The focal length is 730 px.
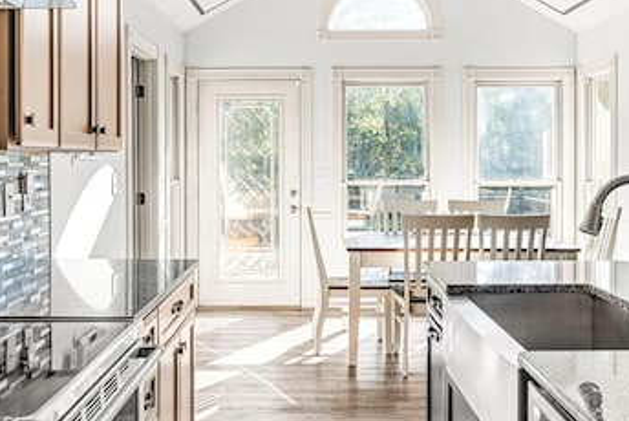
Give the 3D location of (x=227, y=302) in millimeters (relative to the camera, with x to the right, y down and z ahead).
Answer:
(-744, 786, 6320)

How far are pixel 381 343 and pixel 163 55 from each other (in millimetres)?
2545

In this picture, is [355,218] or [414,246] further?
[355,218]

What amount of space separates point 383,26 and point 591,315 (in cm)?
426

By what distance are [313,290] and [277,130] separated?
4.57 feet

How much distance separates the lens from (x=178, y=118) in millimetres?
5928

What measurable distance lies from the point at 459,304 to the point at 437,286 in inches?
9.6

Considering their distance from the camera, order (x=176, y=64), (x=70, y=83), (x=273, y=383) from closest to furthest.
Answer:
(x=70, y=83) < (x=273, y=383) < (x=176, y=64)

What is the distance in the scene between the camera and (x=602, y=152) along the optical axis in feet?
18.6

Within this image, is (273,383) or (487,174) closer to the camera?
(273,383)

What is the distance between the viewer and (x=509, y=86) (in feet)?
20.4

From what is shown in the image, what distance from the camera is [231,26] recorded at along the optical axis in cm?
613

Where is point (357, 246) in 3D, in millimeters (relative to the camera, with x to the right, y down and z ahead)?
(268, 218, 4569)

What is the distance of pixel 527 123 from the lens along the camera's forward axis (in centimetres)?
623

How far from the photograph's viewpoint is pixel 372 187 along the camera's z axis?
6216 millimetres

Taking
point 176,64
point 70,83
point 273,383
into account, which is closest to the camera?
point 70,83

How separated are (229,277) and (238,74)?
1735 mm

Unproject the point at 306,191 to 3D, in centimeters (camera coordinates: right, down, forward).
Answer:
(-7, -17, 621)

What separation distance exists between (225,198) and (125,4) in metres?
2.39

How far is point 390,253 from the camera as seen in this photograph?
14.8 ft

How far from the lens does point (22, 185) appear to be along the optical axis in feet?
8.92

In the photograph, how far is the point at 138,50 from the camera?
4491 mm

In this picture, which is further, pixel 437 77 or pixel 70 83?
pixel 437 77
